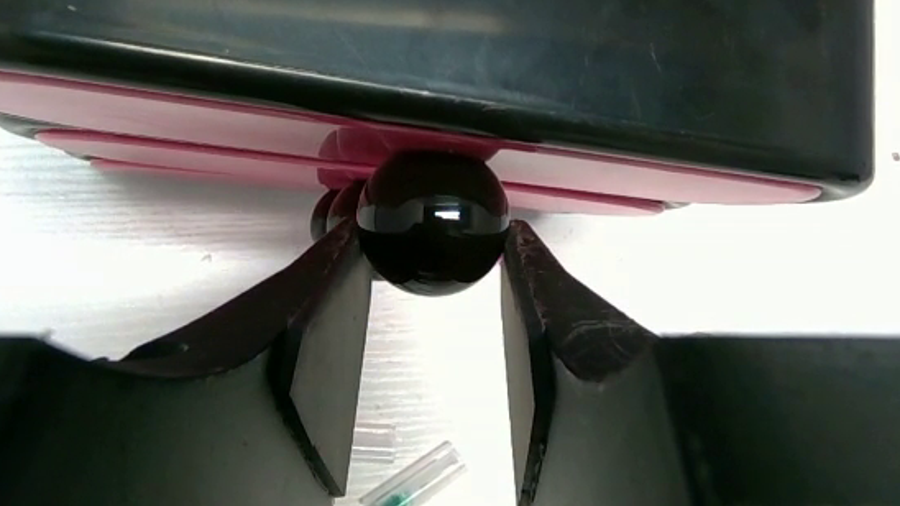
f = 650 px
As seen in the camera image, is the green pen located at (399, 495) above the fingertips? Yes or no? no
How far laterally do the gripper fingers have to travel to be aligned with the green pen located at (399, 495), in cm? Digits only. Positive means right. -1.9
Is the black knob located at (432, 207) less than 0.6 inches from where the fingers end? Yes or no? no
